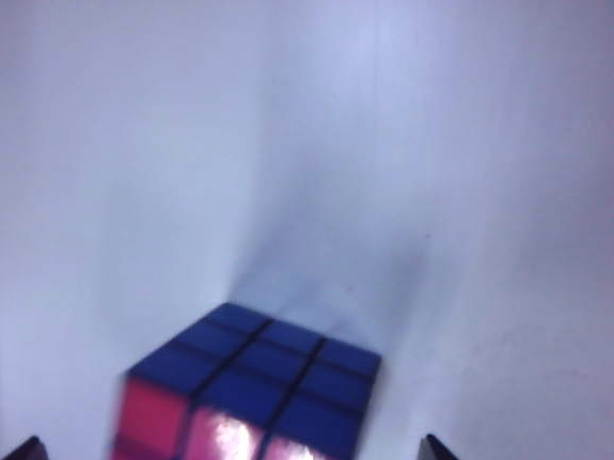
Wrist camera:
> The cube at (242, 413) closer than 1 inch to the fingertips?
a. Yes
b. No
a. Yes
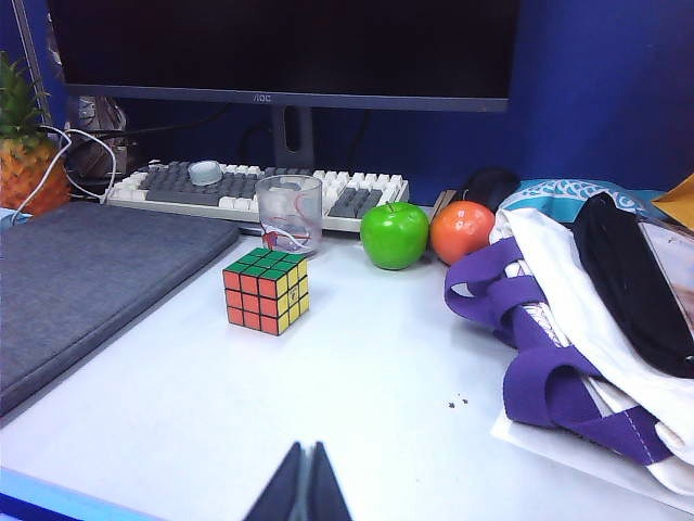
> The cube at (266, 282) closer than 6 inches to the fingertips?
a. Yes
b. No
b. No
